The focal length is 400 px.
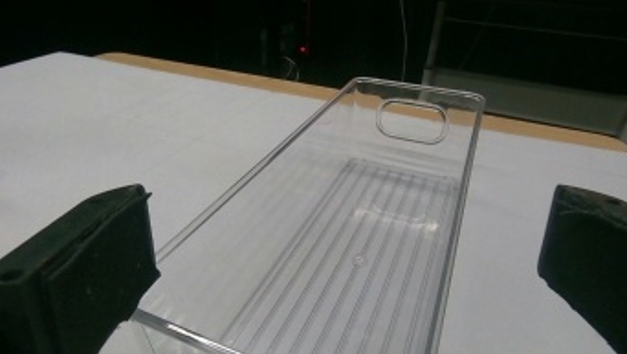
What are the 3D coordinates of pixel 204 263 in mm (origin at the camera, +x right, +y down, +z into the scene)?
(-48, 38, 176)

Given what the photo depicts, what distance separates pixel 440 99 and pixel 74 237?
276 millimetres

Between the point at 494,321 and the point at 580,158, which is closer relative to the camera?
the point at 494,321

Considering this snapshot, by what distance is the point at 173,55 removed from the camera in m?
1.651

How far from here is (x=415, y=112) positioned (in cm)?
31.2

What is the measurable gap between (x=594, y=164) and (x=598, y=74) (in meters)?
1.438

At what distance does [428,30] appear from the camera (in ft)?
5.393

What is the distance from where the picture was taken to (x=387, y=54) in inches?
69.61

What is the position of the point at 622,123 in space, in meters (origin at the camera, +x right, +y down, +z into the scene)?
(1.157, -0.199, 1.489)

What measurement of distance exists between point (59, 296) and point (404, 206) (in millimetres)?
263

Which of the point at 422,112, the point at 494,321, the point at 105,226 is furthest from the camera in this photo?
the point at 422,112

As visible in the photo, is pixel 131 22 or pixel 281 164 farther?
pixel 131 22

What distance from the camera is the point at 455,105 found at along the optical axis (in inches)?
11.60

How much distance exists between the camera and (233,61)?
1.683 meters

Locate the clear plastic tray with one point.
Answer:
[347, 243]

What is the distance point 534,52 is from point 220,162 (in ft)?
5.264

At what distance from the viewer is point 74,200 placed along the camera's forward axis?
297 millimetres

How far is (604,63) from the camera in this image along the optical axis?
1.471 meters
